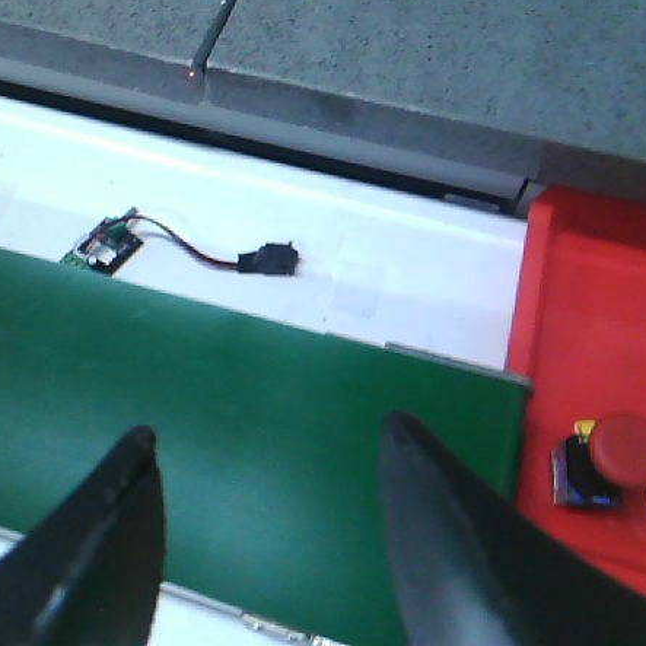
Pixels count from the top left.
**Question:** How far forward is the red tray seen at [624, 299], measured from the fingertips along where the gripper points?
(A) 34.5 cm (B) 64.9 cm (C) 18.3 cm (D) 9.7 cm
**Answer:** (A) 34.5 cm

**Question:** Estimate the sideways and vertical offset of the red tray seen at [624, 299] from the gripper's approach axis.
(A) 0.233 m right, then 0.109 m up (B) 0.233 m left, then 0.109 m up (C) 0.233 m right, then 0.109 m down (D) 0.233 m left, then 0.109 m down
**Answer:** (C) 0.233 m right, then 0.109 m down

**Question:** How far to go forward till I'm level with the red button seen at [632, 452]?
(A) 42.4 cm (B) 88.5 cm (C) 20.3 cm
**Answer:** (C) 20.3 cm

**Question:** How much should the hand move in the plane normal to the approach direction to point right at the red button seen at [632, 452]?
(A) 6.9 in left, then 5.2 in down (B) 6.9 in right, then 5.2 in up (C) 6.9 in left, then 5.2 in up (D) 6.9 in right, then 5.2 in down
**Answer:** (D) 6.9 in right, then 5.2 in down

